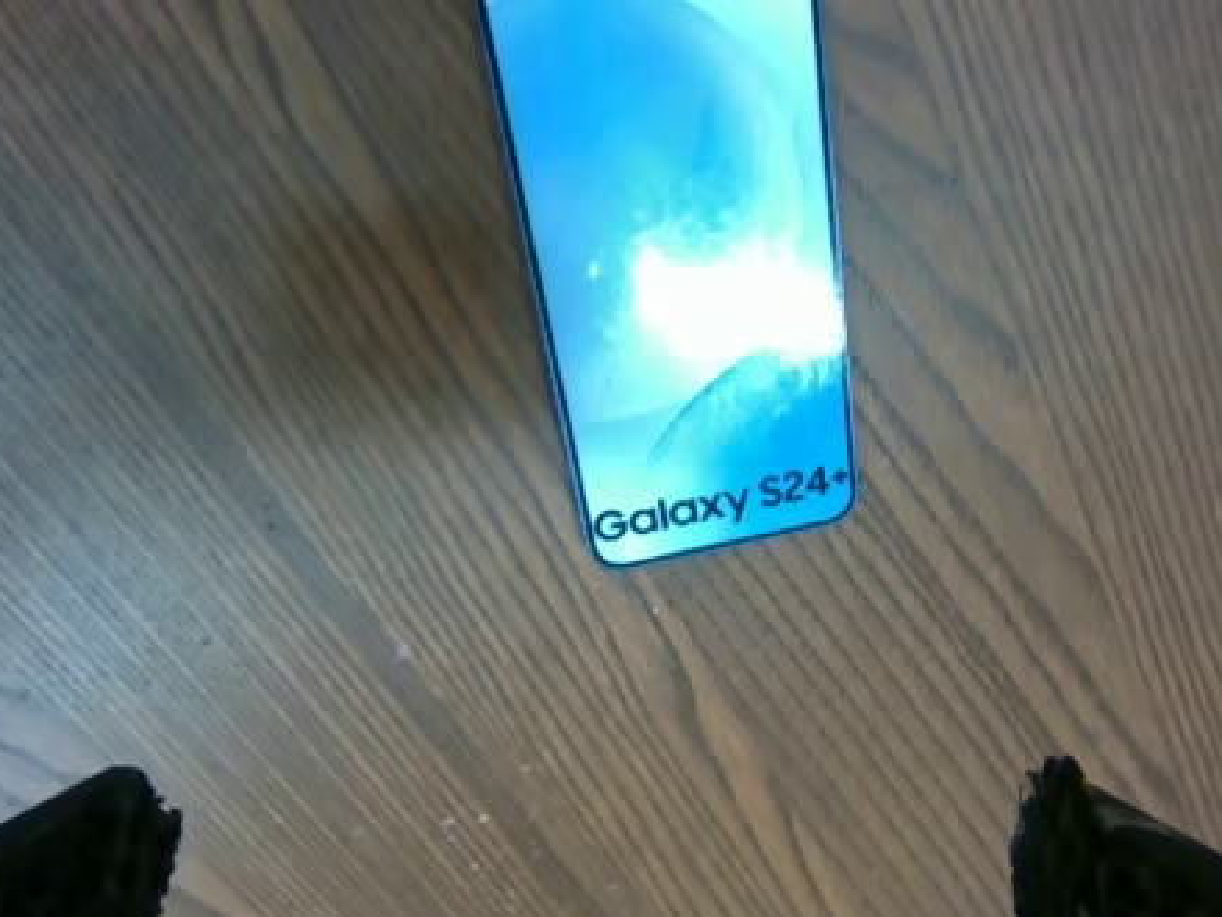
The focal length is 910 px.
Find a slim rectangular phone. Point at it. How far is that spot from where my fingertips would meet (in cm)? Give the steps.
Where the fingertips would meet: at (596, 821), depth ≈ 9.5 cm
Slim rectangular phone: at (662, 93), depth ≈ 20.3 cm
Ahead = object depth - fingertip depth = 20.3 - 9.5 = 10.8 cm
Right of the fingertips ≈ 1.4 cm
Down from the fingertips ≈ -12.6 cm
Distance = sqrt(ahead^2 + right^2 + down^2) = sqrt(10.8^2 + 1.4^2 + (-12.6)^2) = 16.7 cm
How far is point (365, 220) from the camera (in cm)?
21.4
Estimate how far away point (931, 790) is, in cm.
30.3
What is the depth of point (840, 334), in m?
0.230
